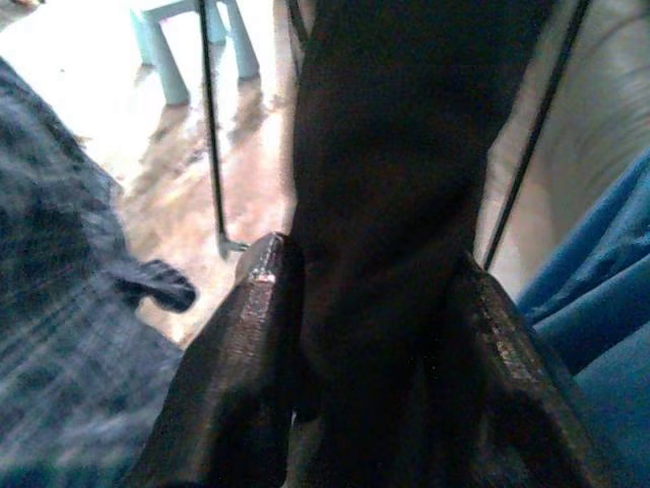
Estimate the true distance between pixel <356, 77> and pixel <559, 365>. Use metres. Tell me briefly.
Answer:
Around 0.055m.
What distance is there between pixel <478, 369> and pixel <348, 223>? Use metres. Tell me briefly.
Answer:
Best guess: 0.032m.
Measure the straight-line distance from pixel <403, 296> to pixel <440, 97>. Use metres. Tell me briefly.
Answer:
Roughly 0.034m.
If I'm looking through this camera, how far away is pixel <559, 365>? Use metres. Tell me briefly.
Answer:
It's about 0.062m away.
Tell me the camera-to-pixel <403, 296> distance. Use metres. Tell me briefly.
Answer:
0.074m or so.
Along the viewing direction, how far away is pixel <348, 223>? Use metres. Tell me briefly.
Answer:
Approximately 0.075m.
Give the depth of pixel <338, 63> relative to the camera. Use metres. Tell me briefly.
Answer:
Around 0.070m.
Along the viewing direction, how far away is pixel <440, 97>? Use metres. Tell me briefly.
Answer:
Around 0.066m.
